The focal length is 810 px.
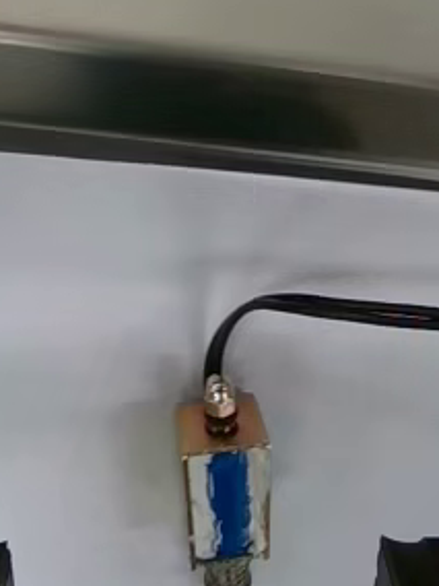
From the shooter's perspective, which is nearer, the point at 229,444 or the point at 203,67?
the point at 203,67

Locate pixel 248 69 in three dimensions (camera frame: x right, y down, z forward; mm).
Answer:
(4, -28, 101)

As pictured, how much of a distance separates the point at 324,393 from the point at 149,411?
0.111 ft

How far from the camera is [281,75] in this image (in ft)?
0.334

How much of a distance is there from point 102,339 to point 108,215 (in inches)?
0.96

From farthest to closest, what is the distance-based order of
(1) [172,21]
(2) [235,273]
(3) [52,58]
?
1. (2) [235,273]
2. (1) [172,21]
3. (3) [52,58]

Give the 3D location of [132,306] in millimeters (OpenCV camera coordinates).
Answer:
(-16, 2, 147)

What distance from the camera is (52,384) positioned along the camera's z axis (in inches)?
5.98

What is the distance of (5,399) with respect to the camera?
0.152 metres

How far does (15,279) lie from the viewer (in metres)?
0.141

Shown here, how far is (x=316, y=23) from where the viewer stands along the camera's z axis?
0.129m

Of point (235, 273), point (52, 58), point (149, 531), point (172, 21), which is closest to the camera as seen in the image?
point (52, 58)

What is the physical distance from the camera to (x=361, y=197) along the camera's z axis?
14.3 centimetres

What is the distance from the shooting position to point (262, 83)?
0.334ft

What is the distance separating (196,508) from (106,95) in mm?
83

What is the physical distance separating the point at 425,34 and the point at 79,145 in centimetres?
6.1

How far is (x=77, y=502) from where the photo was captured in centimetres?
16.5

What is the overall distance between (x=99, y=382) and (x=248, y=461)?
30mm

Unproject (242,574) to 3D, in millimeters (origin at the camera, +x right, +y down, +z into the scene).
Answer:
(4, 55, 169)

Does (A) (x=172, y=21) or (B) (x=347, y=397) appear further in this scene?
(B) (x=347, y=397)

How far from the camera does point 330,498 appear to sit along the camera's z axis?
17.4 cm

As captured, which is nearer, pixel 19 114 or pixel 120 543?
pixel 19 114

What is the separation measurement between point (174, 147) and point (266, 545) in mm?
79
